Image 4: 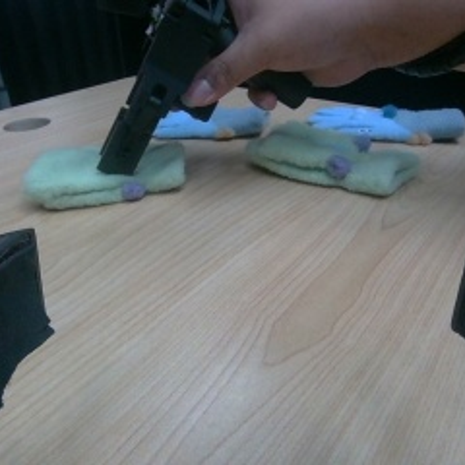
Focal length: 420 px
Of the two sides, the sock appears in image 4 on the left.
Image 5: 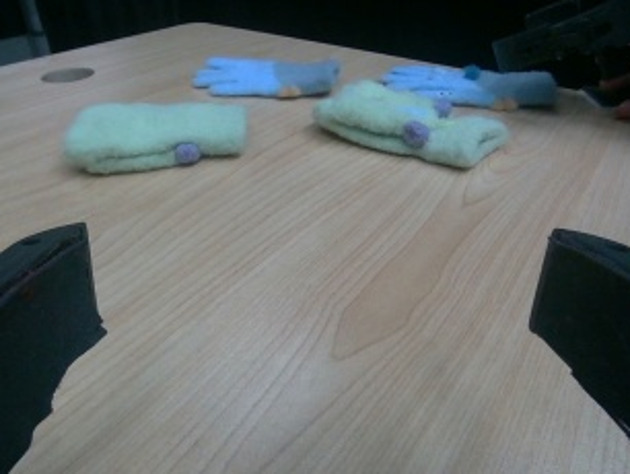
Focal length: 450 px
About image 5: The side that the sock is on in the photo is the left.
